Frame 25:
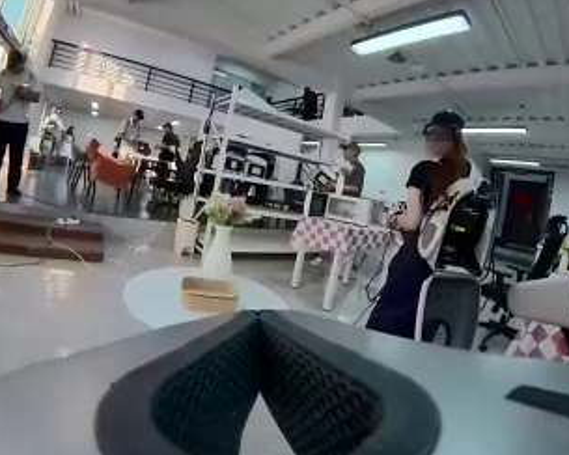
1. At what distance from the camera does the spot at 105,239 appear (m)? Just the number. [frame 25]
2.81
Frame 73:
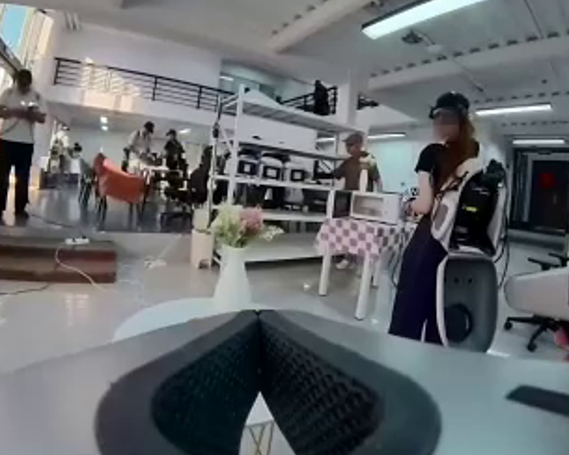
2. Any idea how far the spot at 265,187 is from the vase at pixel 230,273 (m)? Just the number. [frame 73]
3.12
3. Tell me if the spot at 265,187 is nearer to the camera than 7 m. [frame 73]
yes
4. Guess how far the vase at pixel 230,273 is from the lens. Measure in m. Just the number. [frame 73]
0.73
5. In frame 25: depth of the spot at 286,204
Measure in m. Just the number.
4.56
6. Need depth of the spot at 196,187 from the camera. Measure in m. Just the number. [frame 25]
3.29
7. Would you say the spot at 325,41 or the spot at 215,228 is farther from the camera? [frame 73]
spot at 325,41
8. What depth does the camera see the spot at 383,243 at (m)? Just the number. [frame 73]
2.14
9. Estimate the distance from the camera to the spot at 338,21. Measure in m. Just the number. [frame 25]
2.27
